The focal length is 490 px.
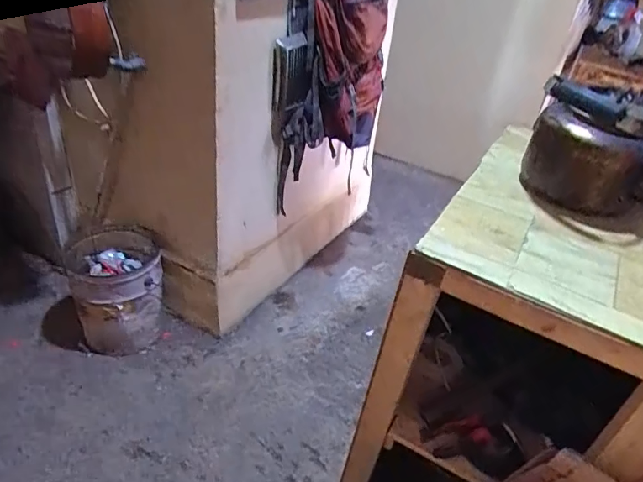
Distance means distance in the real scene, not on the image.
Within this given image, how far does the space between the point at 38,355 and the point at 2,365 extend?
10.0cm

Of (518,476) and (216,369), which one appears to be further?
(216,369)

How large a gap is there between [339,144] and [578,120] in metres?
1.12

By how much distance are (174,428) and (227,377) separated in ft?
0.75

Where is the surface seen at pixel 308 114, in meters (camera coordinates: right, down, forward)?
(-0.040, -0.405, 1.567)

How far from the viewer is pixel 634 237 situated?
667 mm

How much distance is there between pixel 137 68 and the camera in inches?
43.36

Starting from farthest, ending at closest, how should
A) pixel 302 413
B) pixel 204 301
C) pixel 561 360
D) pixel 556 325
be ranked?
1. pixel 204 301
2. pixel 302 413
3. pixel 561 360
4. pixel 556 325

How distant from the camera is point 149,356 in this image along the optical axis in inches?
61.30

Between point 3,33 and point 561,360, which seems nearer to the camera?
point 561,360

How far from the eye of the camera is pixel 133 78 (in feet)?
3.72

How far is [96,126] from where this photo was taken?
1409mm

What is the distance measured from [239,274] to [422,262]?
1133mm

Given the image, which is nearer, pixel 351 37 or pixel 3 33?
pixel 3 33

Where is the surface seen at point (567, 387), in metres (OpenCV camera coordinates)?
(0.384, 0.229, 0.759)

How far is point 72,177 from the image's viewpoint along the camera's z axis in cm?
169.0

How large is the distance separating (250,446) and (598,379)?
3.211 ft

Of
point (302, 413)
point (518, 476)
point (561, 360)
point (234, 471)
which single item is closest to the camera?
point (518, 476)

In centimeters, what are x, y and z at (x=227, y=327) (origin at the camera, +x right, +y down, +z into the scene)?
(-31.4, 29.1, 163.6)

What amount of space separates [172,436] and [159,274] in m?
0.47

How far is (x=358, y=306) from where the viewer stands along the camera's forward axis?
74.06 inches

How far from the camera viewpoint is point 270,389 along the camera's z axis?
1.54 meters

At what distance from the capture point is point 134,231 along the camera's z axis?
1557 mm
